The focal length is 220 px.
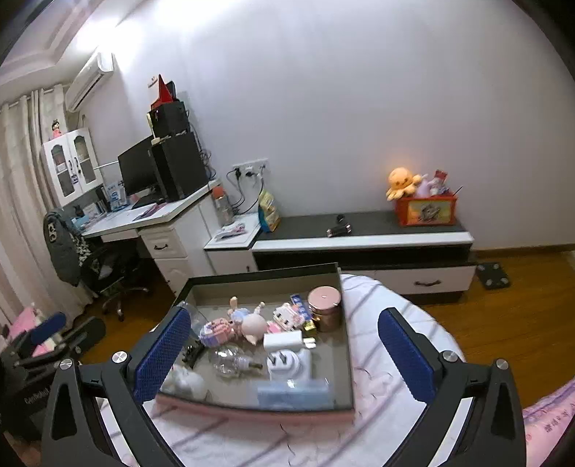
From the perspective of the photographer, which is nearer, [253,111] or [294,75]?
[294,75]

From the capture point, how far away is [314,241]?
3.655 ft

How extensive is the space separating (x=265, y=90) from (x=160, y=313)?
1.664 m

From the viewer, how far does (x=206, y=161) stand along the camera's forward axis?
1.388 meters

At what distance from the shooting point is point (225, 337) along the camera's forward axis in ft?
0.924

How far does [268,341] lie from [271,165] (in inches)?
47.02

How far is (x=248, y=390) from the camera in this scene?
23.4 cm

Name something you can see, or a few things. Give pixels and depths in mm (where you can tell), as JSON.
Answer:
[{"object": "white charger", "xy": [287, 340], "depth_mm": 253}, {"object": "pink quilt", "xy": [549, 422]}, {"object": "box", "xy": [345, 360]}]

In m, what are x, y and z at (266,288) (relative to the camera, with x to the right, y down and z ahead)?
(-0.037, 0.096, 0.382)

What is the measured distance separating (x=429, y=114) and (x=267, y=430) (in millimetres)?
1414

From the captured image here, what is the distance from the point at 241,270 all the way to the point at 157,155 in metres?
0.832

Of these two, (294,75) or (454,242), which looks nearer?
(454,242)

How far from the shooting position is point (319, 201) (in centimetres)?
135.6

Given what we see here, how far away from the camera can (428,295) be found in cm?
103.5

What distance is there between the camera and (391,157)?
1118 millimetres

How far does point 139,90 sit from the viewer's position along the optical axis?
3.910 feet

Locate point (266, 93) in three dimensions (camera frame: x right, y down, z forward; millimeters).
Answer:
(-115, -798, 1095)

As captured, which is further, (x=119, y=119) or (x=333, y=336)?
(x=119, y=119)
